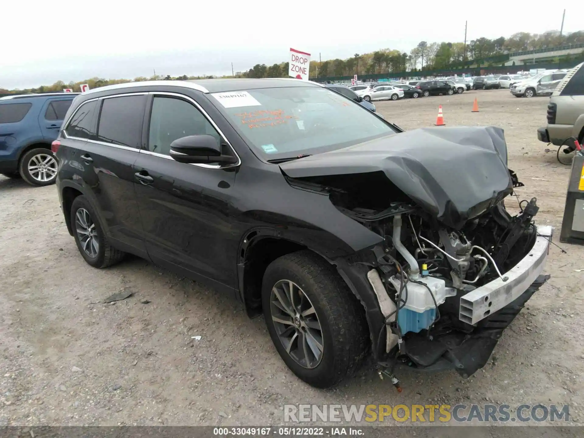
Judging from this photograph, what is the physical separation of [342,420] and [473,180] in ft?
5.42

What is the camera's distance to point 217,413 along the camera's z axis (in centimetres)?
268

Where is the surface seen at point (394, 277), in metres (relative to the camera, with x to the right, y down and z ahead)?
(0.56, 0.32, 2.34)

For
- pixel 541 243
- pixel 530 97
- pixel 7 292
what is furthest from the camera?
pixel 530 97

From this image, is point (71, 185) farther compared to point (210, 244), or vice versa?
point (71, 185)

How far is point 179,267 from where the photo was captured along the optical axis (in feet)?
11.8

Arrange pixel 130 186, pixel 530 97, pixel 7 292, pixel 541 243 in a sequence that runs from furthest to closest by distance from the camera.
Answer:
pixel 530 97 → pixel 7 292 → pixel 130 186 → pixel 541 243

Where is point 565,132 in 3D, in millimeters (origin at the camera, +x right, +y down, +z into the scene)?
(4824, -1519, 7582)

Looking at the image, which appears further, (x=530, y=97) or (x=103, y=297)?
(x=530, y=97)

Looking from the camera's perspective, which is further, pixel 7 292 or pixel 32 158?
pixel 32 158

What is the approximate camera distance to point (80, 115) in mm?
4801

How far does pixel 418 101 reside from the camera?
112 feet

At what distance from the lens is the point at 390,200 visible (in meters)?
2.48

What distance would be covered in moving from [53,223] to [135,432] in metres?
5.33

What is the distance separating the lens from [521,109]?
2003 centimetres

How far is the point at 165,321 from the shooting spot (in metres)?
3.76

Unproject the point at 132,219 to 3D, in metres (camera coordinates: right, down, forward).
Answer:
(-1.47, 0.00, 3.96)

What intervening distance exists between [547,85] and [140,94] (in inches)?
1248

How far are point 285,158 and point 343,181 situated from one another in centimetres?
61

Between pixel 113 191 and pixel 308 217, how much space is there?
7.98 ft

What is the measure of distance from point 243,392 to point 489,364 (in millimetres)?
1671

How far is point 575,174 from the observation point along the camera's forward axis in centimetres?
447

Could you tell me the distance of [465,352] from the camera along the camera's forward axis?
2.39 meters
